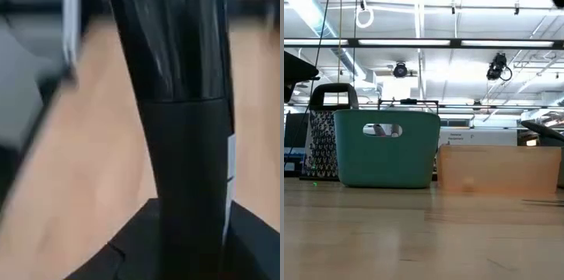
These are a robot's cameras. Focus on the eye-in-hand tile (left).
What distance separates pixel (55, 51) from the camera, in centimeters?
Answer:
60.8 cm
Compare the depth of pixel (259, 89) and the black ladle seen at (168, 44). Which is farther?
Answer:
Pixel (259, 89)
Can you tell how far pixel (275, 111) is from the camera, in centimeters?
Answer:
46.7 cm
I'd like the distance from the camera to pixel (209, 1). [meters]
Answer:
0.064 m
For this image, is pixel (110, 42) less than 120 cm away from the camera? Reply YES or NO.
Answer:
YES
